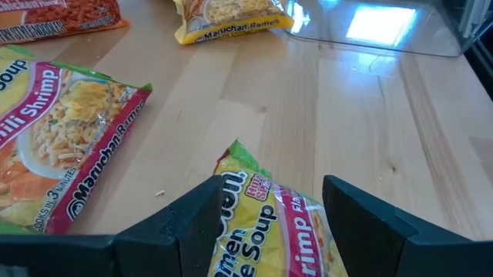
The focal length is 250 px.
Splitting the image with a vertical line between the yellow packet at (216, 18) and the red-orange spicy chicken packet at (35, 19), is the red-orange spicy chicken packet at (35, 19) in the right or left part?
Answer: Left.
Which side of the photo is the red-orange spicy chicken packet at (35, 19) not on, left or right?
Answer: Right.
